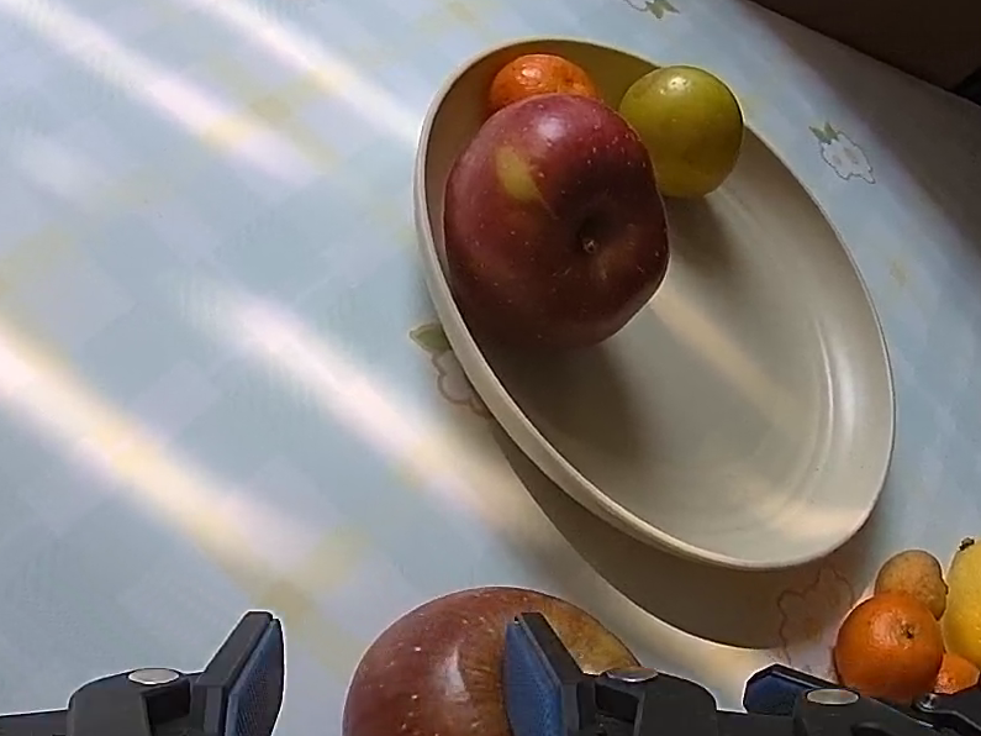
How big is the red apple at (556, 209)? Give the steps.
True size ≈ 6.5 cm
Edge pixels: (556, 94), (556, 346)
Apparent size = 346 − 94 = 252 px
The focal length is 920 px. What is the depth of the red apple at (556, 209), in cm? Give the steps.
Depth = focal length × true size ÷ apparent size = 920 × 6.5 ÷ 252 = 23.7 cm
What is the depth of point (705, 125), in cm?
29.1
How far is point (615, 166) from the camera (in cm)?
22.1
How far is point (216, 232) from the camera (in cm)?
24.2
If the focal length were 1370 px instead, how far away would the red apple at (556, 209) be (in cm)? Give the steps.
Depth = focal length × true size ÷ apparent size = 1370 × 6.5 ÷ 252 = 35.3 cm
